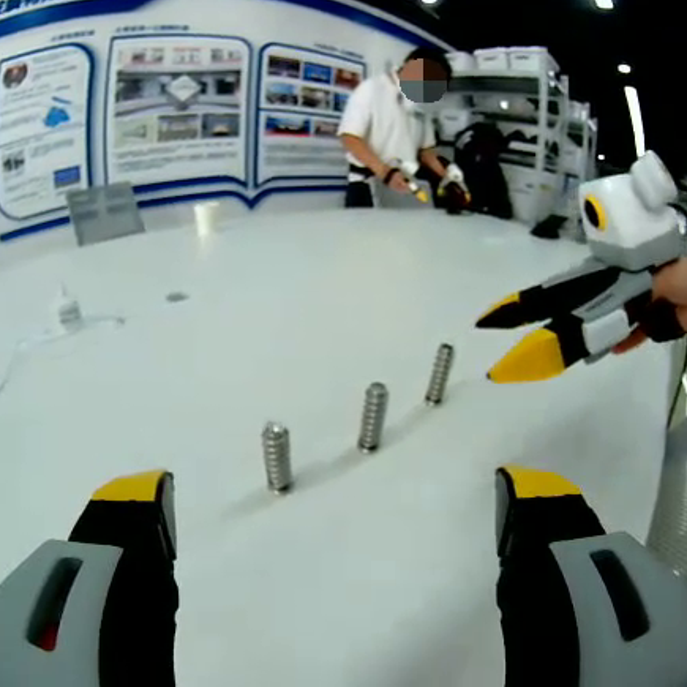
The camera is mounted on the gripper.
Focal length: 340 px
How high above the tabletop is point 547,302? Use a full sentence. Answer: Point 547,302 is 4 inches above the tabletop.
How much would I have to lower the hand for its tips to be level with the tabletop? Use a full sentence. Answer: The tool tip's height over the tabletop is 4 inches.
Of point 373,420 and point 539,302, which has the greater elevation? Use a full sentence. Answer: The one that's higher is point 539,302.
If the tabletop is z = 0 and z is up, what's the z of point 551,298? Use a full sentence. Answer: Point 551,298 is 4 inches above the tabletop.
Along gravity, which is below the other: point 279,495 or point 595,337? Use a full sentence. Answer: Of point 279,495 and point 595,337, point 279,495 is lower.
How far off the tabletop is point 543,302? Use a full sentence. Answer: Measured up from the tabletop, point 543,302 is at 4 inches.
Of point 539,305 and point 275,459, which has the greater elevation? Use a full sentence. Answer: The one that's higher is point 539,305.
